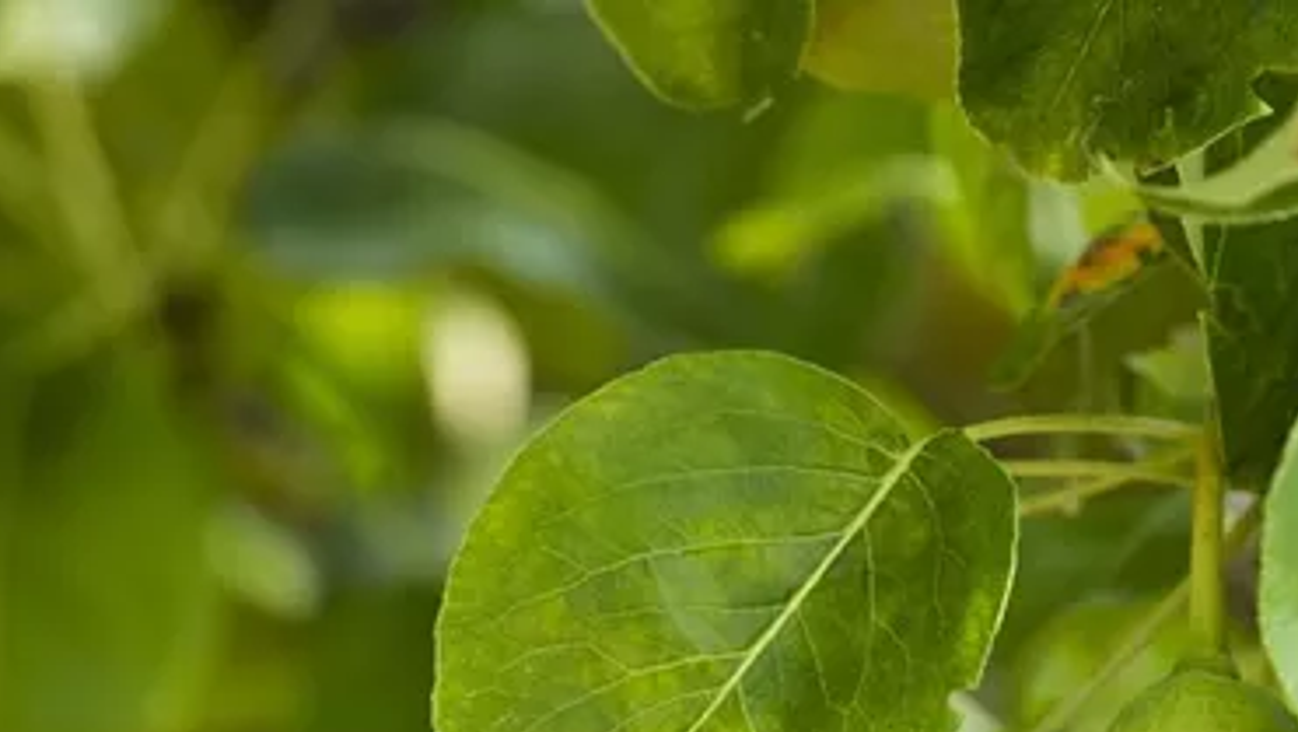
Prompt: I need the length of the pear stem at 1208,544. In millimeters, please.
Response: Around 28mm

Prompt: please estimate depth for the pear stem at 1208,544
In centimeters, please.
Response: Around 62.1cm

